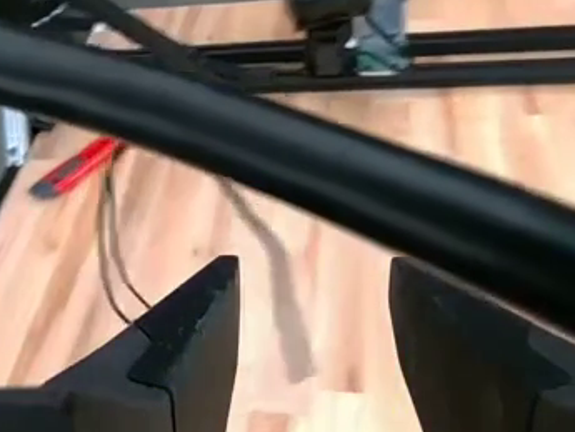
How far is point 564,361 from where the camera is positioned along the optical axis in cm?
6.5

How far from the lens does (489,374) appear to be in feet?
0.23

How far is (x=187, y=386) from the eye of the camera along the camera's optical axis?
66 mm

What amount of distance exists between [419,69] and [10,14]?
1.507 ft

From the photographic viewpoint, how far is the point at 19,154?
626 millimetres

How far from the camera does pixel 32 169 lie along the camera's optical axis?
0.61m

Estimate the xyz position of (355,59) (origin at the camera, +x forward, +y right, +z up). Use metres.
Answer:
(0.611, 0.078, 0.180)

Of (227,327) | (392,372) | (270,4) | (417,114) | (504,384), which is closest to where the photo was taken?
(504,384)

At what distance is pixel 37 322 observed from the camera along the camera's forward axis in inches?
19.61

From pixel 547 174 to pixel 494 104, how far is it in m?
0.10

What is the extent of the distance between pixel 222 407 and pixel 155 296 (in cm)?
42.7

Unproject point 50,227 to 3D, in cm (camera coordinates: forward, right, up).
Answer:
(56.1, -25.0, -1.2)

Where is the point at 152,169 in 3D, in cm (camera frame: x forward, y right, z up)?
(58.9, -14.9, 5.2)

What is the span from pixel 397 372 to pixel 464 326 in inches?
14.81

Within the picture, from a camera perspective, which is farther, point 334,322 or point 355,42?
point 355,42

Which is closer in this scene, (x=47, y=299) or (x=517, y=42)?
(x=47, y=299)

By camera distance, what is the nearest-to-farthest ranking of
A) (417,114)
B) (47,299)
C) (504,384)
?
(504,384)
(47,299)
(417,114)

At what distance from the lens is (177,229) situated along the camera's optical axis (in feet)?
1.77

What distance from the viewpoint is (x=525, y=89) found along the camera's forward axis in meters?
0.58

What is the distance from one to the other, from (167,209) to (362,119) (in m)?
0.23

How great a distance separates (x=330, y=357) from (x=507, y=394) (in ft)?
1.28

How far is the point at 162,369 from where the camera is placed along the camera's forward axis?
2.48 inches

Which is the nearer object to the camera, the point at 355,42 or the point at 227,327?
the point at 227,327
